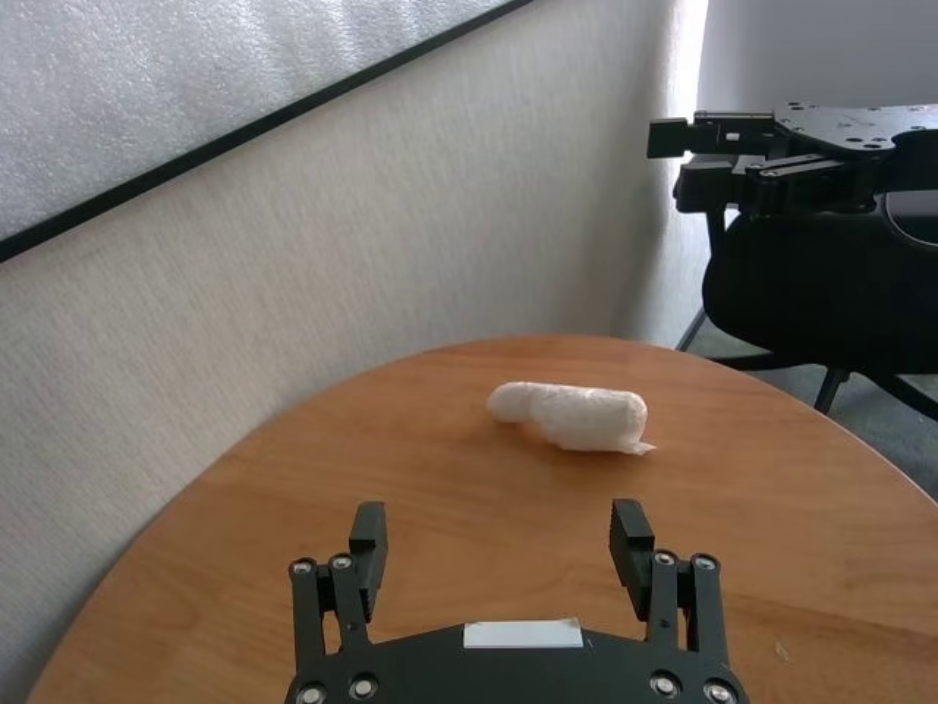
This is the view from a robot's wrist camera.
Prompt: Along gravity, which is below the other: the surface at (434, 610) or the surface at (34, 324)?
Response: The surface at (434, 610)

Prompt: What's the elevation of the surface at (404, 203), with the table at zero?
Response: ~9.7 cm

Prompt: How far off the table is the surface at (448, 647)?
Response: ~23.1 cm

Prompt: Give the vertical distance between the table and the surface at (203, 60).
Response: ~29.8 cm

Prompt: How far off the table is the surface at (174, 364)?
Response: ~10.2 cm

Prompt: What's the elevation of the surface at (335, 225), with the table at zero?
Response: ~12.2 cm

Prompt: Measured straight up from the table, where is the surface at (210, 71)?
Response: ~29.0 cm

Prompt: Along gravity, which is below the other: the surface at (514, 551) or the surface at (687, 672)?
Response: The surface at (514, 551)

